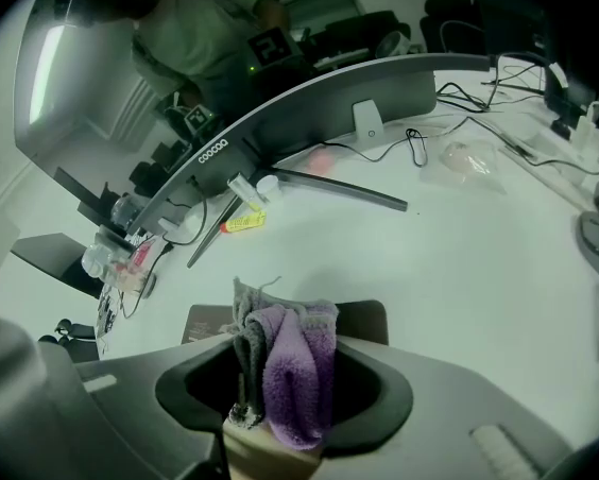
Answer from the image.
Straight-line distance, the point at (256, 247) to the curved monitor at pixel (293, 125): 0.193 m.
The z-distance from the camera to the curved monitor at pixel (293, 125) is 0.221 m.
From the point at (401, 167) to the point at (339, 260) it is 0.138 m.
